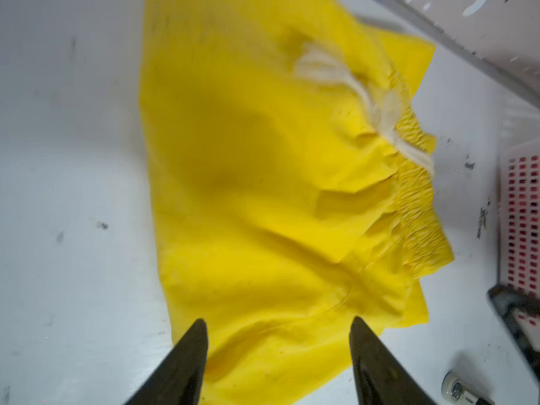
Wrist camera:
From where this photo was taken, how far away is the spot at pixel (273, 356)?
Somewhere near 15.5cm.
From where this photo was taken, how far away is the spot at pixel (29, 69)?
Somewhere near 14.4cm.
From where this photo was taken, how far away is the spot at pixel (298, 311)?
Somewhere near 15.5cm.
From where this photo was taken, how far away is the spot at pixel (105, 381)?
Somewhere near 17.0cm.
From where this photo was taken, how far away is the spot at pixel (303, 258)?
Somewhere near 16.2cm.
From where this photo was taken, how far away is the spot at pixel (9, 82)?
Somewhere near 14.1cm.
